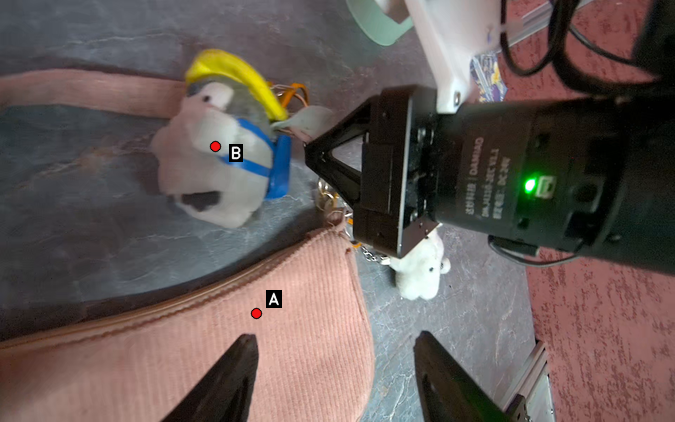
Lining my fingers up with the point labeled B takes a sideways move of 5.6 centimetres to the left.
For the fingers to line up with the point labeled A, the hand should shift 5.1 centimetres to the left.
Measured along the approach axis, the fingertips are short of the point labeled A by 4.7 centimetres.
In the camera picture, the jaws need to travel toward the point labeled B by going up.
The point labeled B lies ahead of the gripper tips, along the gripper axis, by 5.0 centimetres.
